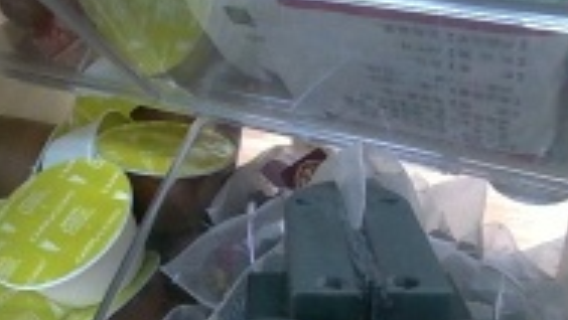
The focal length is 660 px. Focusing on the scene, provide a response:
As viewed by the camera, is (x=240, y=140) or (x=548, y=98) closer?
(x=548, y=98)

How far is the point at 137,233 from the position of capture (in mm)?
205

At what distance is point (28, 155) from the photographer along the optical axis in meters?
0.266

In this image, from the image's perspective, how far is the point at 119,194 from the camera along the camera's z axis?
216 mm

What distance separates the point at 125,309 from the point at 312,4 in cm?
13.1

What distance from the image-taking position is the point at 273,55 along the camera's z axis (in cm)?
16.4

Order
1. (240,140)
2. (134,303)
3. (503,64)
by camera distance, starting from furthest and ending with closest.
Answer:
(240,140) → (134,303) → (503,64)

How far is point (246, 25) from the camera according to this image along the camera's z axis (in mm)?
156

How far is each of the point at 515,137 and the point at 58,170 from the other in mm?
156

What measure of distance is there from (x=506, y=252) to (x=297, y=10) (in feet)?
0.338

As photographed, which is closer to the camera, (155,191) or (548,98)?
(548,98)

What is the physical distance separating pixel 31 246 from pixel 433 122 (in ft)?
0.439

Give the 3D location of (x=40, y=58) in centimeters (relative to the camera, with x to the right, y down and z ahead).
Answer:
(-8.0, -3.3, 21.8)

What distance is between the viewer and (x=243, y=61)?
0.572 feet

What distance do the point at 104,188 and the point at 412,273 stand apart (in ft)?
0.515

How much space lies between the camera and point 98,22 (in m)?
0.182

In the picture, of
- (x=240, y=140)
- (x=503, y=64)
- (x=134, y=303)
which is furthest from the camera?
(x=240, y=140)

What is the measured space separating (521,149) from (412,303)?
0.287ft

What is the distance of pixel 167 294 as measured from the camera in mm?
225

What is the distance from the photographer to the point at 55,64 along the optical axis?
0.216 m

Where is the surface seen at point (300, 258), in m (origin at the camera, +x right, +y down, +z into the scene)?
(0.002, 0.013, 0.085)

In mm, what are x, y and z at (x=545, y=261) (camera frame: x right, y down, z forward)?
(77, 30, 190)
